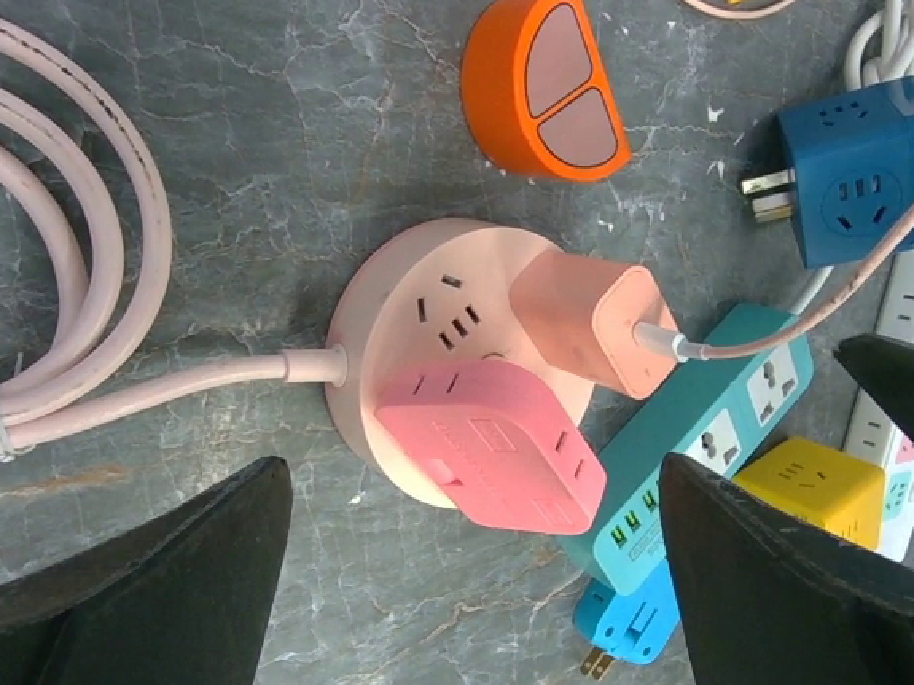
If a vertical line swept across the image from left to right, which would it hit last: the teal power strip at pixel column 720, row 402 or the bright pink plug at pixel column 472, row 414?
The teal power strip.

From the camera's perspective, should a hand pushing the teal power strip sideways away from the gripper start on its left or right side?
Left.

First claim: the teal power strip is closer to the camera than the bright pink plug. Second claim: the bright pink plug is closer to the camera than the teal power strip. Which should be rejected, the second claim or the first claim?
The first claim.

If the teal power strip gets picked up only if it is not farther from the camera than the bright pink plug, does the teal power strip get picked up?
No.

